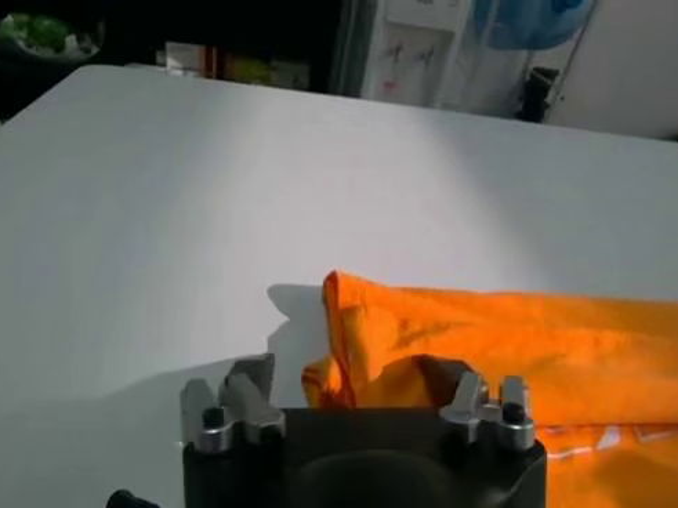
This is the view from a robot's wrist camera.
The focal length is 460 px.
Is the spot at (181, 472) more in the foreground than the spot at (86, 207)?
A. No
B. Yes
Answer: B. Yes
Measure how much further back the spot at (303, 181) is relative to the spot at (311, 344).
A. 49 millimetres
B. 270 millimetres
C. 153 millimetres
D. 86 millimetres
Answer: C. 153 millimetres
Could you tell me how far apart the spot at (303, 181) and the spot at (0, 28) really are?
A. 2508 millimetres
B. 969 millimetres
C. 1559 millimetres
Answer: C. 1559 millimetres
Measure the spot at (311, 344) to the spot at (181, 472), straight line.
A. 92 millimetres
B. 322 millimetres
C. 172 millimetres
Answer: A. 92 millimetres
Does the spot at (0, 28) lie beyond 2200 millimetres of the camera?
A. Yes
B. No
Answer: B. No
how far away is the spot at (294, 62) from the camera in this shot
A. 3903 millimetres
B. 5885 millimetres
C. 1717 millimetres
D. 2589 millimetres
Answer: C. 1717 millimetres
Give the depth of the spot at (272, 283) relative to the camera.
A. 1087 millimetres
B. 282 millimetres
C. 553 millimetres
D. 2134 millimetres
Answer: B. 282 millimetres
